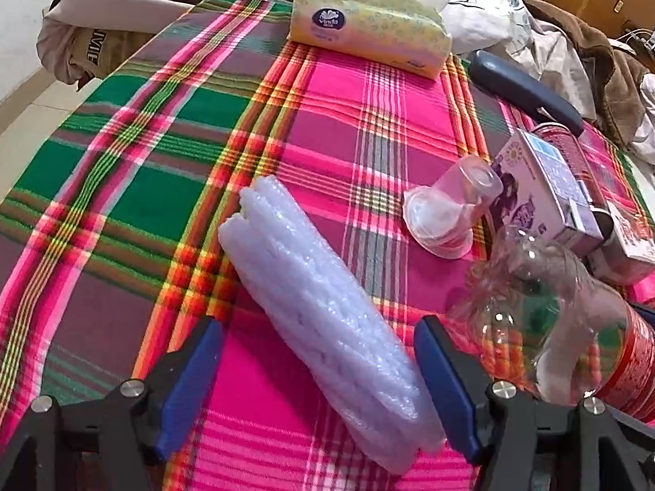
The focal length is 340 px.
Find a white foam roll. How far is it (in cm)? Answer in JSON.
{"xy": [322, 326], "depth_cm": 10.3}
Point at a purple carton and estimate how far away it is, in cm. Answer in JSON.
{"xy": [548, 189], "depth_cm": 13.4}
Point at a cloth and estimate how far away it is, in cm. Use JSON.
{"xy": [113, 195], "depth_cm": 13.9}
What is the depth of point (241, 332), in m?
0.12
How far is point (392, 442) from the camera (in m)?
0.09
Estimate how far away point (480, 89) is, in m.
0.28
